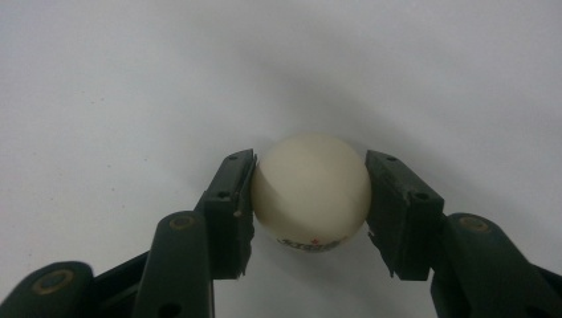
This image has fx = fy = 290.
Operator: What's the spatial distance between point (350,130) and the white ball at (312,195)? No need to be exact.
Robot: 7 cm.
Operator: the camera and the white ball at (312,195) less than 10 cm apart?
Robot: Yes.
Operator: Depth to point (134,172), please. No need to be exact.
Robot: 13 cm.
Operator: What depth would a depth sensor at the camera report for point (455,110)? No need to be exact.
Robot: 13 cm.
Operator: distance camera point (289,13)
No need to be exact.
Robot: 14 cm.
Operator: Please determine how far apart point (500,43) and point (294,305) are. No need to be exact.
Robot: 16 cm.
Operator: Give the 3D distance separating point (289,13) and point (134,172). No need to be exact.
Robot: 10 cm.
Operator: What's the range from the camera to point (500,43)? No need to be exact.
Robot: 14 cm.
